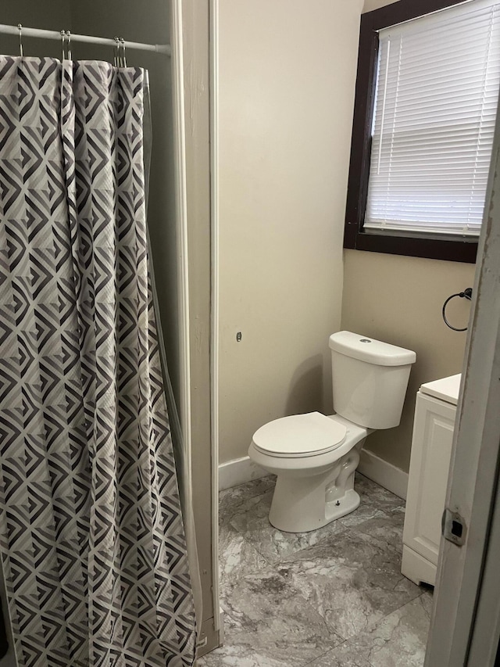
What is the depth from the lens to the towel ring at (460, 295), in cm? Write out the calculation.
Edges: (467, 287), (460, 332)
Real size parallel to the image plane ≈ 18.5 cm
Size in pixels = √((467 - 460)² + (332 - 287)²) = 46 px
Focal length ≈ 530 px
Distance from the camera = focal length × real size / size in pixels = 530 × 18.5 / 46 = 213.2 cm
